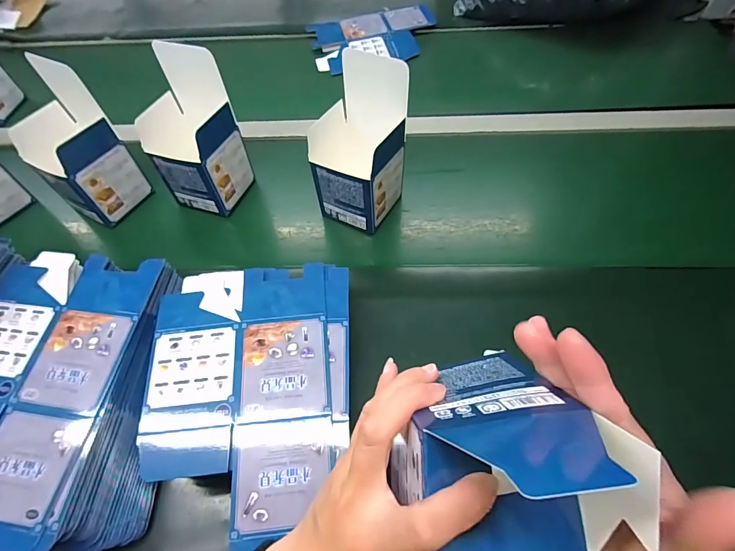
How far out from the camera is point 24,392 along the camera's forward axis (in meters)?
0.337

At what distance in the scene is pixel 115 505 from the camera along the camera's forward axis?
329 millimetres

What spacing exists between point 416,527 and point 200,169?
1.443 ft

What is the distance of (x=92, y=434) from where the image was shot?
323mm

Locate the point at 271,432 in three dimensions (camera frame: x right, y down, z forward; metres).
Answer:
(-0.079, 0.130, 0.327)

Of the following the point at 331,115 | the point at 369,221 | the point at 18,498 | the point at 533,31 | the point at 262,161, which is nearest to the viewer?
the point at 18,498

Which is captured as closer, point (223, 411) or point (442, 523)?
point (442, 523)

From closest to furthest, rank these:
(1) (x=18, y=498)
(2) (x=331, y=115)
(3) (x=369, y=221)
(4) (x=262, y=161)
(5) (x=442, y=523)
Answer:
(5) (x=442, y=523), (1) (x=18, y=498), (2) (x=331, y=115), (3) (x=369, y=221), (4) (x=262, y=161)

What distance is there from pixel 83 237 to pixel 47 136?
6.94 inches

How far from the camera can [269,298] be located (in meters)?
0.380

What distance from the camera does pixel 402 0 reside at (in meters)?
0.804

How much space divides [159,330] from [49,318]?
0.103 metres

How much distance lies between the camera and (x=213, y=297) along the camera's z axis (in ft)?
1.265

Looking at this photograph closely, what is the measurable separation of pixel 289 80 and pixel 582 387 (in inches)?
26.38

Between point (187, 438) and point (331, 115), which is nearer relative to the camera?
point (187, 438)

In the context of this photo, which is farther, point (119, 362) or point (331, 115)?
point (331, 115)

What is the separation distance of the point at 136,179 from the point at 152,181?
0.019m

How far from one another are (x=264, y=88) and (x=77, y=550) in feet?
2.089

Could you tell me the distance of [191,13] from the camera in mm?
796

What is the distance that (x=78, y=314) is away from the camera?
14.48 inches

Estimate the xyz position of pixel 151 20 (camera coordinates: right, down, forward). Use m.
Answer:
(-0.426, -0.503, 0.778)

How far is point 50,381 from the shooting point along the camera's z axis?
0.341 metres

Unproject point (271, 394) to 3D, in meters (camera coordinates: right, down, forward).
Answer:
(-0.082, 0.102, 0.340)
